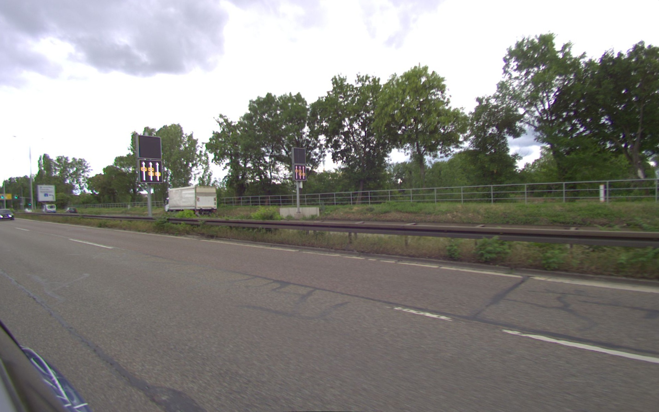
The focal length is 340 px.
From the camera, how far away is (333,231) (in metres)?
11.3

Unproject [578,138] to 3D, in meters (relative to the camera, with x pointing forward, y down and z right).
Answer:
(23.02, -4.33, 17.11)

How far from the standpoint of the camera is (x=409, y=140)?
31.4 metres

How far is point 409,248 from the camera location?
986 centimetres

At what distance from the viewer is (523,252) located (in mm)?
7803

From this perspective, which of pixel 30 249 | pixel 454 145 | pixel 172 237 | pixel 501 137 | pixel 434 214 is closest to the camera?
pixel 30 249

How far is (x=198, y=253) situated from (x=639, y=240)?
11672mm

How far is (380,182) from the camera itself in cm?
3963

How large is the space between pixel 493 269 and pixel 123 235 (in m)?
19.9

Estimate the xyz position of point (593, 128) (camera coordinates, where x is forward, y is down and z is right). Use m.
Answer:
(23.12, -5.00, 18.21)

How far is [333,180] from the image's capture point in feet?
143

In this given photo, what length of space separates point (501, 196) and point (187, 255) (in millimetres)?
24076

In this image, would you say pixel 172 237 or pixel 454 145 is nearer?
pixel 172 237

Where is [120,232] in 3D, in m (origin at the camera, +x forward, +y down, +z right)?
(22.83, 1.77, -13.61)

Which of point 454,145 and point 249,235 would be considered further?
point 454,145

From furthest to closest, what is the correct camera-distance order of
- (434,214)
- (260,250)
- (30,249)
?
(434,214)
(30,249)
(260,250)

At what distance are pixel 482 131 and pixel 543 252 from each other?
21.6 m

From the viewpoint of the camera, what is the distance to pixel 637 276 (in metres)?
6.20

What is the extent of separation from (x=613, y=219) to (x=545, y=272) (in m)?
14.1

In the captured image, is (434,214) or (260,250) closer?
(260,250)

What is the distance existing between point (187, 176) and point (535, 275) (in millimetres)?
67344

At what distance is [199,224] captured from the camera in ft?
55.9

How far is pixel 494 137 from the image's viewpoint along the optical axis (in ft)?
92.0
